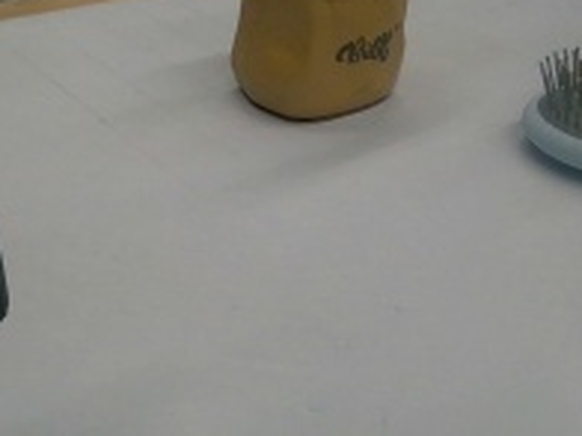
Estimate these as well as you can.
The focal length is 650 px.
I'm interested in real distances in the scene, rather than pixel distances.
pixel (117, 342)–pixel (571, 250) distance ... 15.9 centimeters.
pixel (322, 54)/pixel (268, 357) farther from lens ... Pixel (322, 54).
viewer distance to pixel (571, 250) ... 23.1 centimeters.
